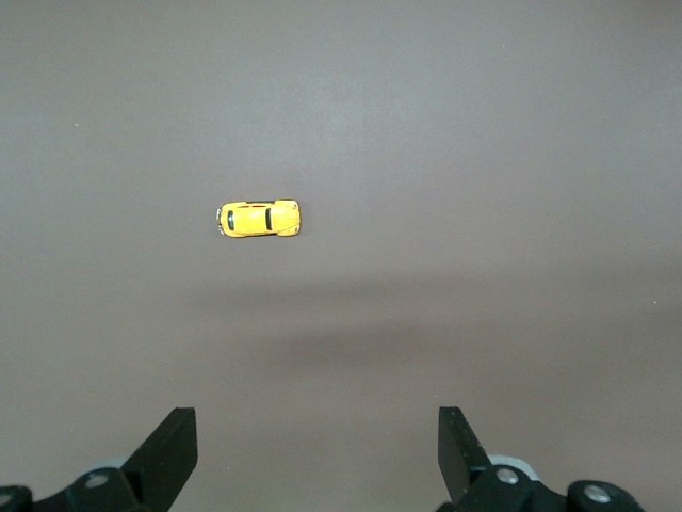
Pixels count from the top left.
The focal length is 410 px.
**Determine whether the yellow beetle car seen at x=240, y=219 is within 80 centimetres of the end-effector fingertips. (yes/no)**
yes

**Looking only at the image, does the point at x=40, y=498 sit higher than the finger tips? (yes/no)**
no

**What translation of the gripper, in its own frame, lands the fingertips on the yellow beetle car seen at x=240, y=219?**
left: 12.6 centimetres, up: 8.3 centimetres, forward: 38.1 centimetres

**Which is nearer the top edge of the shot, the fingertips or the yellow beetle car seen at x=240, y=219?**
the yellow beetle car seen at x=240, y=219

